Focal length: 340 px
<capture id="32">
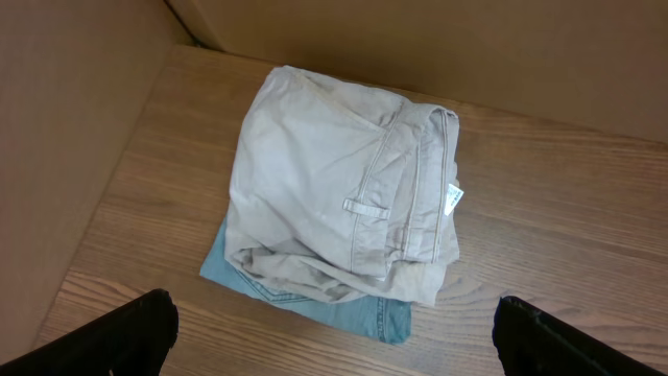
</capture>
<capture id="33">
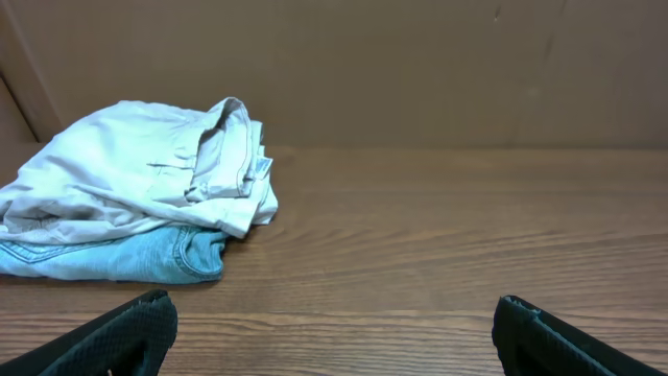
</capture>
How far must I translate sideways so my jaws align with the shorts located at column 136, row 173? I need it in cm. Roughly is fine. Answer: Left: 22 cm
